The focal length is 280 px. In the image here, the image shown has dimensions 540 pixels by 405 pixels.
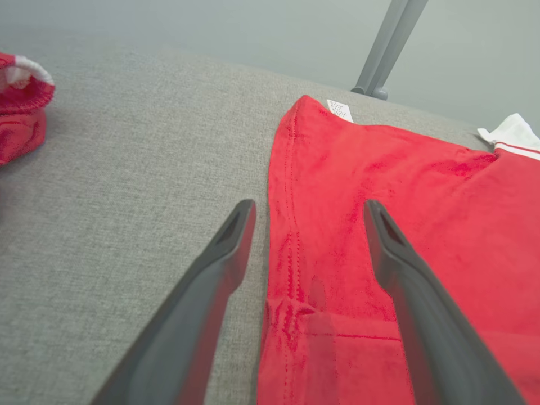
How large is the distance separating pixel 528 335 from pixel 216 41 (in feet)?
2.12

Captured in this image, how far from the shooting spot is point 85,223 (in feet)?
0.53

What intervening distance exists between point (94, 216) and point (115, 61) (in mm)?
182

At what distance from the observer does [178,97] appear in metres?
0.24

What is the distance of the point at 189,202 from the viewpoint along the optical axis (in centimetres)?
17.7

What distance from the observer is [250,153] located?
21.3cm

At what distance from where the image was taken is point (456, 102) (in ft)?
2.05

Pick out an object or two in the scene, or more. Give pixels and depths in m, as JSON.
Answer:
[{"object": "hem", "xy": [285, 225], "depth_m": 0.163}]

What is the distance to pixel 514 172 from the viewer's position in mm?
247

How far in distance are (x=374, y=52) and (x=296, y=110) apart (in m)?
0.45

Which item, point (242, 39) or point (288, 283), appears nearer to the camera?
point (288, 283)

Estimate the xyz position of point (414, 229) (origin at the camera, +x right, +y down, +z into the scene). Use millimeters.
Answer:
(104, 19, 189)

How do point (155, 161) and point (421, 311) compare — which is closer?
point (421, 311)

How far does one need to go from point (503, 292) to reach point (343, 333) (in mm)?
126

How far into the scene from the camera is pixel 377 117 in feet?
0.95

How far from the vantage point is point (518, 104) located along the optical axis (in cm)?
60.8

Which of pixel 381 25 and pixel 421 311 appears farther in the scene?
pixel 381 25

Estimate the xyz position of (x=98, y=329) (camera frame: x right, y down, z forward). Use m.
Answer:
(-0.077, 0.057, 0.132)
